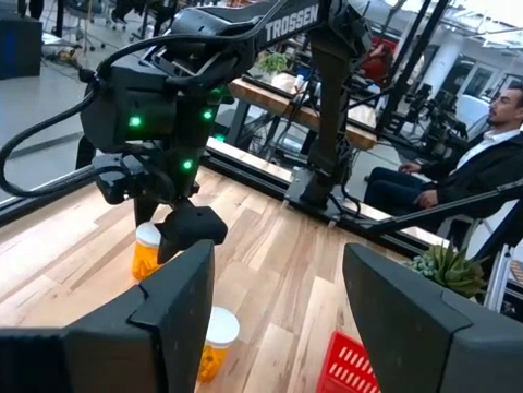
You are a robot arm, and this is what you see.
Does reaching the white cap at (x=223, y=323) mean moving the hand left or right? left
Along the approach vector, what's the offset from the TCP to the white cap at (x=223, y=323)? about 19.1 centimeters
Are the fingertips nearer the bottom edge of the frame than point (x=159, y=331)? no
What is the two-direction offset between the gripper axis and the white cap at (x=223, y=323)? left 3.9 centimeters, down 18.1 centimeters
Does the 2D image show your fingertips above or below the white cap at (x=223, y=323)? above
